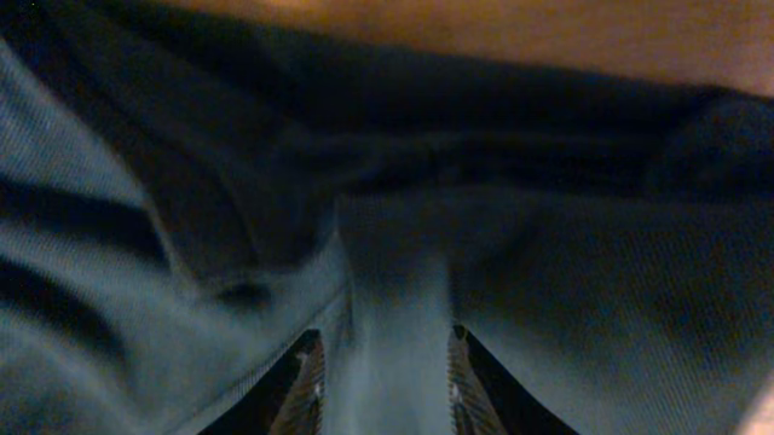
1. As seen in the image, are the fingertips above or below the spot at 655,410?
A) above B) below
A
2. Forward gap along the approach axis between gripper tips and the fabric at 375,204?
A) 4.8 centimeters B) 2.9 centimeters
B
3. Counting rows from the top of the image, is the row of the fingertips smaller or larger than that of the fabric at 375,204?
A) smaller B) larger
B
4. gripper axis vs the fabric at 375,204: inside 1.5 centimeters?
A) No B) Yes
A
